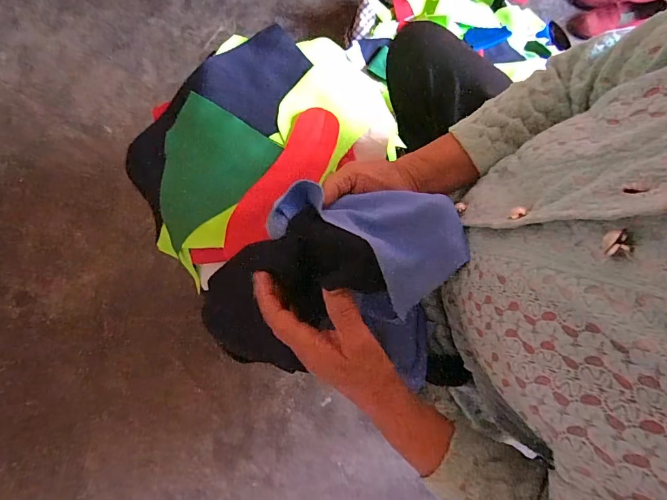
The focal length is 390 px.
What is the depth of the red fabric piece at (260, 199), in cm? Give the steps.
Edge pixels: (330, 112), (210, 264)
True size ≈ 24.1 cm
Size in the image = √((330 - 210)² + (264 - 112)²) = 194 px
Depth = focal length · true size / size in the image = 390 · 24.1 / 194 = 48.4 cm
